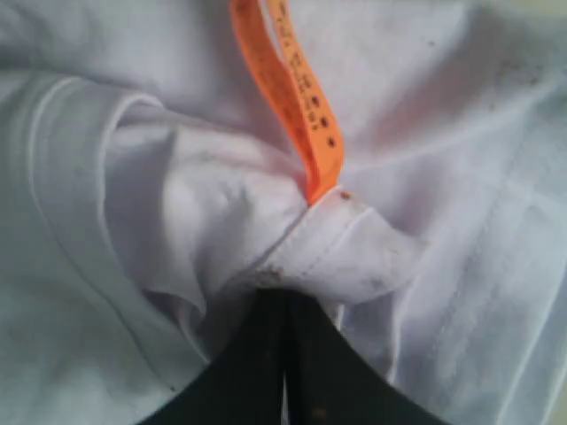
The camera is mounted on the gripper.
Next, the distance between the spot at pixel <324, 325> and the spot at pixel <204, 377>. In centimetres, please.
2.9 cm.
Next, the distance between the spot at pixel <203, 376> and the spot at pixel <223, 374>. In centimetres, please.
0.3 cm.
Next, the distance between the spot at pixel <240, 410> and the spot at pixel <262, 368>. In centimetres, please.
1.3 cm.
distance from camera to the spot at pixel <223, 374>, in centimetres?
7.4 cm.
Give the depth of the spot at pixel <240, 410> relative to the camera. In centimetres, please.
6.3 cm.
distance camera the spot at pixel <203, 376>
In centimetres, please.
7.4 cm.
